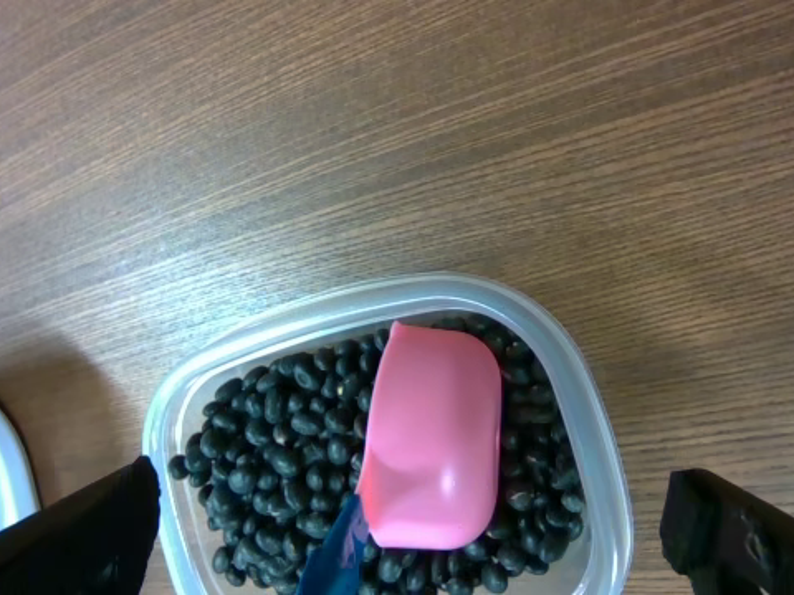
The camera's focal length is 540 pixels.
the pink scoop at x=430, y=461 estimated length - 6.6 centimeters.
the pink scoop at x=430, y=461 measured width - 4.1 centimeters.
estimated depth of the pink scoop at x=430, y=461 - 15.6 centimeters.
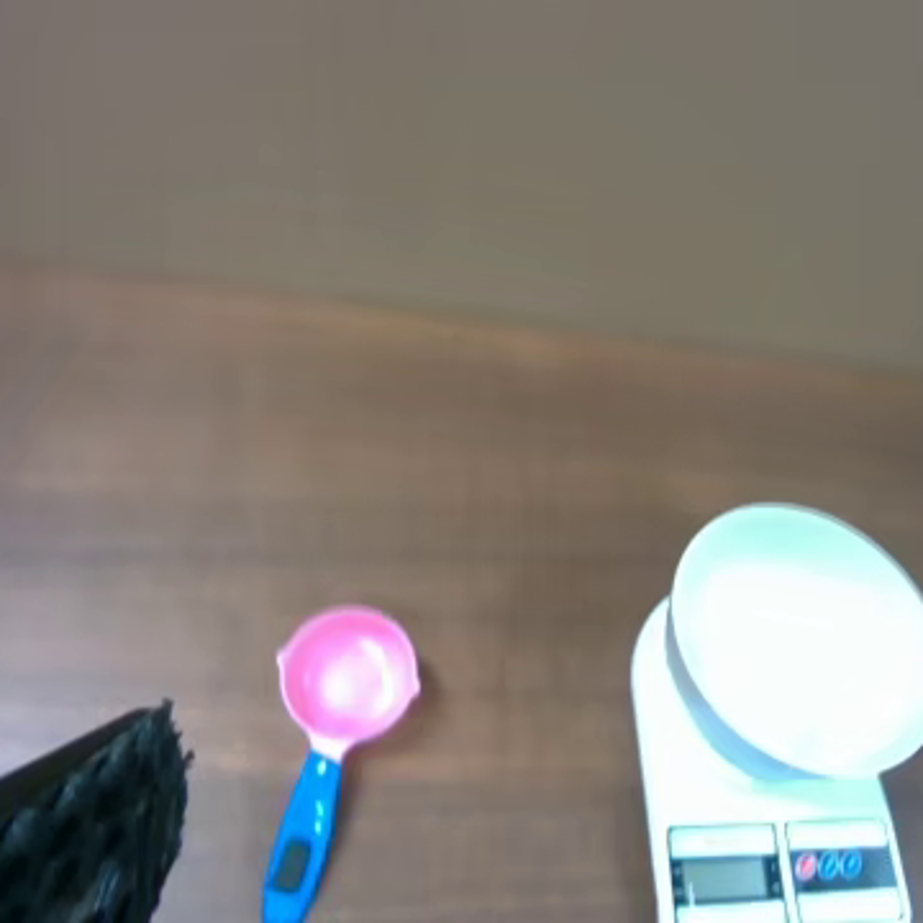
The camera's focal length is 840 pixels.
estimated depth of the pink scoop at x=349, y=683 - 49.8 centimeters.
